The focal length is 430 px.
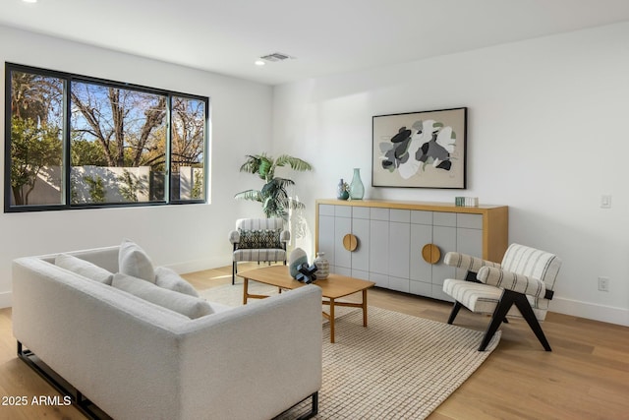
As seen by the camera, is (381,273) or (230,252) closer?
(381,273)

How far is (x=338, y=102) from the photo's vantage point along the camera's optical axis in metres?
5.60

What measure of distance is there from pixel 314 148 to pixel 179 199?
75.0 inches

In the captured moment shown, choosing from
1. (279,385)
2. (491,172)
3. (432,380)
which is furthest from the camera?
(491,172)

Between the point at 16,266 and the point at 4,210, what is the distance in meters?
1.54

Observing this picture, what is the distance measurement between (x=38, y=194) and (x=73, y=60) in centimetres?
138

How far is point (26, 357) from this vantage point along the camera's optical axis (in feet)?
9.30

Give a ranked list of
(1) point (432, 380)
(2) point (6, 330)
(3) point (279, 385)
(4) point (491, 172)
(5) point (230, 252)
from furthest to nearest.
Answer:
(5) point (230, 252), (4) point (491, 172), (2) point (6, 330), (1) point (432, 380), (3) point (279, 385)

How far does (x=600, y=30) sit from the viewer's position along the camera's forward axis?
3.73 meters

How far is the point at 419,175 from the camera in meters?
4.84

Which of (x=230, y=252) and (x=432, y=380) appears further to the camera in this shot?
(x=230, y=252)

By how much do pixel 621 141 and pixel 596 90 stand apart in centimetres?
49

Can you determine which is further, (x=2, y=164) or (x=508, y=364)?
(x=2, y=164)

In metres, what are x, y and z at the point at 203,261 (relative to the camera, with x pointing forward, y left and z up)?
(5.62, 1.45, -0.67)

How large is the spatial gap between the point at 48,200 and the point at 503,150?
458 cm

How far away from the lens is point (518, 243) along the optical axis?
4227 millimetres

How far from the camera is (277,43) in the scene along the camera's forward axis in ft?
14.1

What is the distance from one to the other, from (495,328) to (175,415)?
7.71ft

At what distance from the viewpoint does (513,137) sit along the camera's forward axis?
423cm

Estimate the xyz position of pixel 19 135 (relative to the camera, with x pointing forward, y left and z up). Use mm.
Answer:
(4047, 2786, 705)

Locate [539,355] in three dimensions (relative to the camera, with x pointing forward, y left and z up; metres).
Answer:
(3.03, -1.58, -1.03)

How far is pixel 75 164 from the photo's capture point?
446cm

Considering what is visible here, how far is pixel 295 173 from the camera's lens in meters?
6.12
